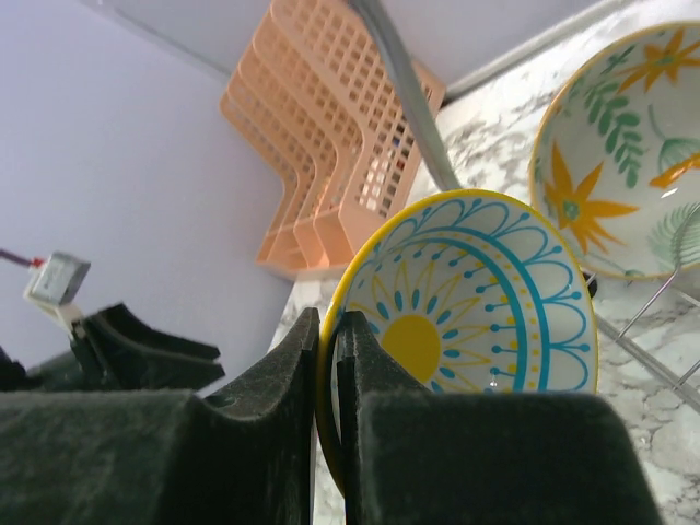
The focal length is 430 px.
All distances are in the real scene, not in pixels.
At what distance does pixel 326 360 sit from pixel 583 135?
0.206m

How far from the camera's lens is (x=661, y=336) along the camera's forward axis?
0.260 meters

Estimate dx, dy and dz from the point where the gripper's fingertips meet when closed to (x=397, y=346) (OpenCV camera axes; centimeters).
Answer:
(2.6, 1.6, 3.2)

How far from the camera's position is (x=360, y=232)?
0.571m

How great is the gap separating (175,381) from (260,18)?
56.5 cm

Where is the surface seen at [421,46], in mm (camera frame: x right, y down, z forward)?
(99, -310, 609)

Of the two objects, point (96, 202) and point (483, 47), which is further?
point (96, 202)

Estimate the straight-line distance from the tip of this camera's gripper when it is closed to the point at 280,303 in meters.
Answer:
0.740

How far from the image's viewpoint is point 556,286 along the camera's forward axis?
0.175m

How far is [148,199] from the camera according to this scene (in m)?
0.771

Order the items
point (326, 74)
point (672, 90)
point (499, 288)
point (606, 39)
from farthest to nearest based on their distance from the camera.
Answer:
point (326, 74) → point (606, 39) → point (672, 90) → point (499, 288)

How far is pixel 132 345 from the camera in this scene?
0.369m

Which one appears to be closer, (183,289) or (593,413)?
(593,413)

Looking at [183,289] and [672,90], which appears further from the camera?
[183,289]

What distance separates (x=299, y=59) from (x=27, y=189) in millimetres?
488

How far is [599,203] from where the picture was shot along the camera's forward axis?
0.248 metres

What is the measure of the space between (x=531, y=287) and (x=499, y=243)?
2.5 cm

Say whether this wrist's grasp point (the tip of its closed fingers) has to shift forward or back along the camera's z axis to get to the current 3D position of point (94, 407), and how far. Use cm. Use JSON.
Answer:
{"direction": "back", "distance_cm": 11.5}

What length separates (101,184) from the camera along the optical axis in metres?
0.737

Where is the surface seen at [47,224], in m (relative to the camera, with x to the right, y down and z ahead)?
(-0.499, -0.065, 0.698)

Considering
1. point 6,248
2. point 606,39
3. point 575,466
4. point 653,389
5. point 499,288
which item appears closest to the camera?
point 575,466

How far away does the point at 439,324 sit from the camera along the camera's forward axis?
189 mm

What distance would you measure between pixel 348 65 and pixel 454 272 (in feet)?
1.593

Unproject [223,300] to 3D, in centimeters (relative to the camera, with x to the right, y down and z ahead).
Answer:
(-24.5, 6.8, 82.2)

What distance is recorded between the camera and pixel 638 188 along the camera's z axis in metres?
0.248

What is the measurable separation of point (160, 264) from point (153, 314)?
9.1 cm

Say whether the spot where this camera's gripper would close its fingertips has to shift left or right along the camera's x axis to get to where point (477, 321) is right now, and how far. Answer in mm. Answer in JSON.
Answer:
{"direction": "right", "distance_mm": 62}
